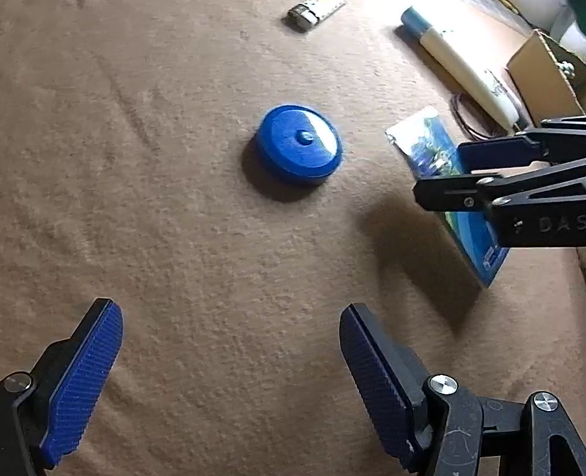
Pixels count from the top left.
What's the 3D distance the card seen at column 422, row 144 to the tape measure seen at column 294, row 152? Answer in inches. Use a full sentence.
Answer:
The distance separating the card seen at column 422, row 144 and the tape measure seen at column 294, row 152 is roughly 3.5 inches.
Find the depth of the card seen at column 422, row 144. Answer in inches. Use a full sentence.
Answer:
Seen from the camera, the card seen at column 422, row 144 lies at a depth of 9.3 inches.
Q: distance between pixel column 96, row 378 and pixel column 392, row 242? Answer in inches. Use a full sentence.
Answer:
The distance of pixel column 96, row 378 from pixel column 392, row 242 is about 7.3 inches.
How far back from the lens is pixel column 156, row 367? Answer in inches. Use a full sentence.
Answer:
The distance between the camera and pixel column 156, row 367 comes out to 6.3 inches.
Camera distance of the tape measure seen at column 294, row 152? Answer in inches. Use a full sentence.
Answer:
The distance between the camera and the tape measure seen at column 294, row 152 comes out to 8.4 inches.
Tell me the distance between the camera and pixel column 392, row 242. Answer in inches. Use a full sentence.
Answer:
The distance between the lens and pixel column 392, row 242 is 9.1 inches.
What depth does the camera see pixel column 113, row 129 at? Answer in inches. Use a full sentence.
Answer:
The scene depth at pixel column 113, row 129 is 7.7 inches.
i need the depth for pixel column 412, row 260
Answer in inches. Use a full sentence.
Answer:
Seen from the camera, pixel column 412, row 260 lies at a depth of 9.1 inches.
